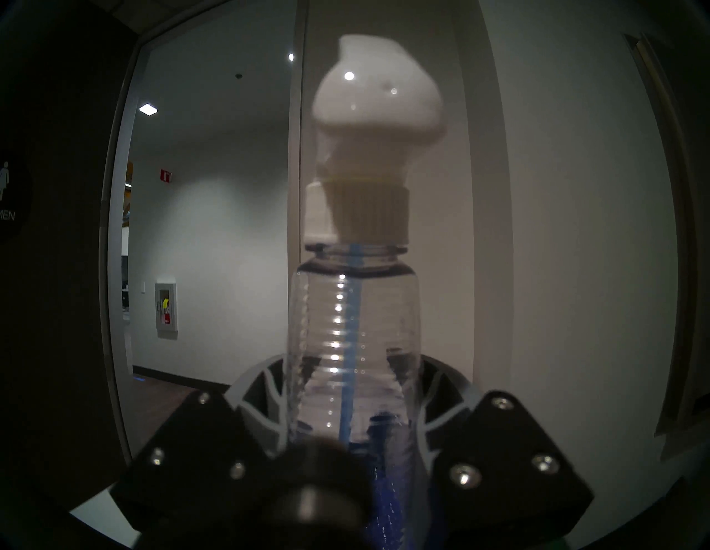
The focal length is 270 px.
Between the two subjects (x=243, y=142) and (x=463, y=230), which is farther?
(x=243, y=142)

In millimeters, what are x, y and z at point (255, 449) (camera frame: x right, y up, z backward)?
(-24, -43, -62)

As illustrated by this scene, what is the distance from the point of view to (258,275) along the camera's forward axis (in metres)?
2.512

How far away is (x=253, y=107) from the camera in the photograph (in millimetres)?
2188

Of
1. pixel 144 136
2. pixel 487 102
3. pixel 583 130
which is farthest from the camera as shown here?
pixel 144 136

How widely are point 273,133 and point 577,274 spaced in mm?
2685

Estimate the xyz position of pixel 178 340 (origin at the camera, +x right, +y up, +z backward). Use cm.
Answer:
(-199.4, -72.1, -286.0)

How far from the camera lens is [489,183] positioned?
45.6 cm

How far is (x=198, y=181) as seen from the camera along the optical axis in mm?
2688

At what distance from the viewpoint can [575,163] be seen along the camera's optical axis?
32.9 cm

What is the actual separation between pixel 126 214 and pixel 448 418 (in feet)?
13.958

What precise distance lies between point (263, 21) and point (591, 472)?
2258mm

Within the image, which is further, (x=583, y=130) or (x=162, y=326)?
(x=162, y=326)

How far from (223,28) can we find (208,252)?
1980 millimetres

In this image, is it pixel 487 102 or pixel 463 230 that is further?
pixel 463 230

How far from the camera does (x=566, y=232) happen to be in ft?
1.099

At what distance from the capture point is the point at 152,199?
2.898 m

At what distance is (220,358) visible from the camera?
106.22 inches

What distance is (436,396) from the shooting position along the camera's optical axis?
0.090 meters

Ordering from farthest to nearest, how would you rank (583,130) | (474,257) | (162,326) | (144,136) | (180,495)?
(162,326), (144,136), (474,257), (583,130), (180,495)

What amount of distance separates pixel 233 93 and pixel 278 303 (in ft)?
6.005

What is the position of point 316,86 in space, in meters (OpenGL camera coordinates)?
(-0.104, 0.529, -0.697)

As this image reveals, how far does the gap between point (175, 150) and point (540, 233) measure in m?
3.607
